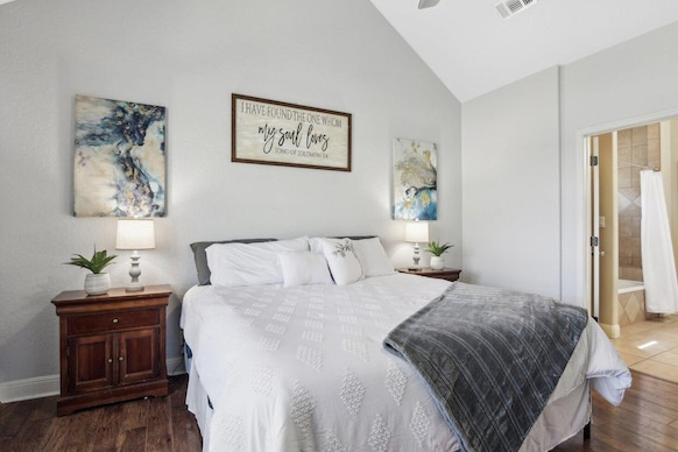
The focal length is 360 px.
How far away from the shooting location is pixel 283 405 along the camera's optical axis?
3.48ft

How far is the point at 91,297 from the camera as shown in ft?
7.56

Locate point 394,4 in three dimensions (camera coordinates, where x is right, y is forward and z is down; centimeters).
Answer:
(58, 379, -233)

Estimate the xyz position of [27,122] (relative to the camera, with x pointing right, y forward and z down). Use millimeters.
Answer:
(-2185, 2506, -723)

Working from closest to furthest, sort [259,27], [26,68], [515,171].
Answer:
[26,68], [259,27], [515,171]

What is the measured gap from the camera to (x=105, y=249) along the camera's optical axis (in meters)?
2.72

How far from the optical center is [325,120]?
3606 millimetres

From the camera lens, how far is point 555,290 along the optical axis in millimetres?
3548

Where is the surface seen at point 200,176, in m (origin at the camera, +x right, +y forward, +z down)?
(-1.18, 3.05, -0.42)

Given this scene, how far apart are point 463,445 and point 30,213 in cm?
303

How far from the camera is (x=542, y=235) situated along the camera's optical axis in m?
3.67

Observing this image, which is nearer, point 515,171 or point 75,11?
point 75,11

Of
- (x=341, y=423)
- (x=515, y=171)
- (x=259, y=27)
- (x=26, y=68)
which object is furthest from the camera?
(x=515, y=171)

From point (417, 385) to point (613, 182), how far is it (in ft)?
12.4

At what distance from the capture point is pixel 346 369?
1.22 metres

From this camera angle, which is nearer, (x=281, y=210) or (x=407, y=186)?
(x=281, y=210)

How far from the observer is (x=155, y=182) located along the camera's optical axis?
113 inches

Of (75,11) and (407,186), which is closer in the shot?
(75,11)

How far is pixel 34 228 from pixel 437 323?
279cm

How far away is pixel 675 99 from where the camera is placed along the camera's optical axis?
2732mm

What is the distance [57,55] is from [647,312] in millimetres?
6507

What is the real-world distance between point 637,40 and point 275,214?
3377mm

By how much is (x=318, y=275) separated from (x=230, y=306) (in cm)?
93
